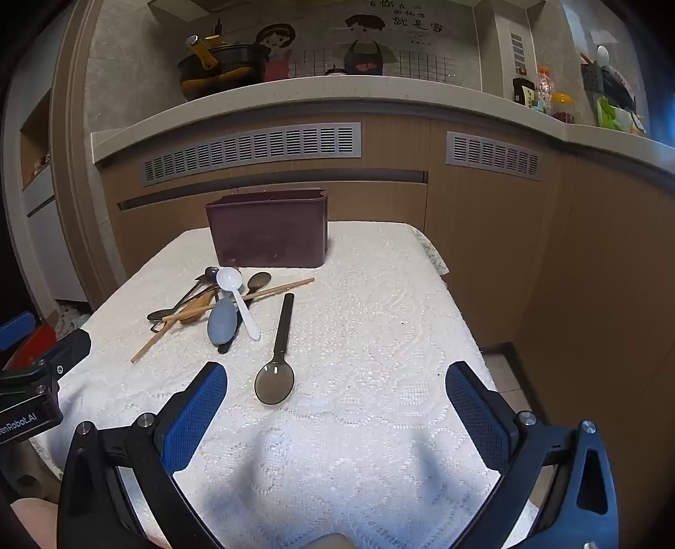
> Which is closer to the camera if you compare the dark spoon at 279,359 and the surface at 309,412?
surface at 309,412
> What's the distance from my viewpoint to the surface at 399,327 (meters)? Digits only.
0.268
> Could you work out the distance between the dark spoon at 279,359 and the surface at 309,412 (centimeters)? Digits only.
6.1
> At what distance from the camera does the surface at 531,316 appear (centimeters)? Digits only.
66.2
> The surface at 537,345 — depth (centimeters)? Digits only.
63.1
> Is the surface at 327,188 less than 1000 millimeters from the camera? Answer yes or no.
yes
